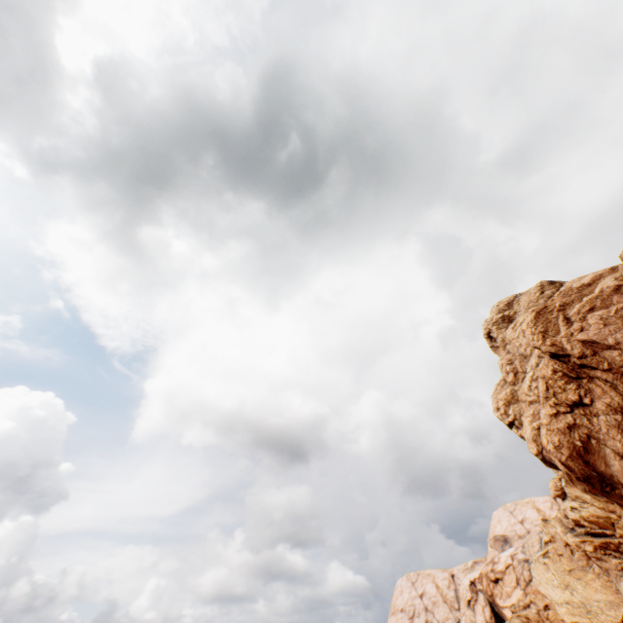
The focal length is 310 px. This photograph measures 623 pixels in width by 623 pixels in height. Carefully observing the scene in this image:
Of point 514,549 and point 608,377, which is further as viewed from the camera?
point 514,549

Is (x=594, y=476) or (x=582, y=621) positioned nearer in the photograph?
(x=594, y=476)

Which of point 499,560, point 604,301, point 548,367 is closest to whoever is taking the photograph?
point 604,301

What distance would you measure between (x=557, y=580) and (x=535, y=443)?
58.9 metres

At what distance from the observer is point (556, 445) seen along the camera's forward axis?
1828 centimetres

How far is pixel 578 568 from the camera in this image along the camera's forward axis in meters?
51.5

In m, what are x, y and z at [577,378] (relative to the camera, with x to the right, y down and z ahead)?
(15.30, 3.83, 17.91)

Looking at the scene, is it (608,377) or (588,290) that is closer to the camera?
(608,377)

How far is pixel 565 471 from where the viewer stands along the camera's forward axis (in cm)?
1812

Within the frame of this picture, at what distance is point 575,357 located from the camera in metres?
17.7

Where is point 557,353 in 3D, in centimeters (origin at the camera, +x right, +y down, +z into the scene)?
(1460, 251, 1850)

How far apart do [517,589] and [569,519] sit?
34.7 metres

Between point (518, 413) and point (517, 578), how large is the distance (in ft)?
253

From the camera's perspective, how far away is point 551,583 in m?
55.2

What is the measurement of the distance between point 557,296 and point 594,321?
289cm

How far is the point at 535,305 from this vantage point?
99.4 ft

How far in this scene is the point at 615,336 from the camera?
16109 millimetres

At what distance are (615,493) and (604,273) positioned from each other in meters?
12.1

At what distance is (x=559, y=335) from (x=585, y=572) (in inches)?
2347

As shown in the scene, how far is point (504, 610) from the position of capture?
68250 millimetres

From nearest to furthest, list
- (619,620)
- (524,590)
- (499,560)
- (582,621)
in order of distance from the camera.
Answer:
(619,620) < (582,621) < (524,590) < (499,560)

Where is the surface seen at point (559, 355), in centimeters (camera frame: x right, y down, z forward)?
(1468, 262, 1845)

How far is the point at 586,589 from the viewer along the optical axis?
163 ft
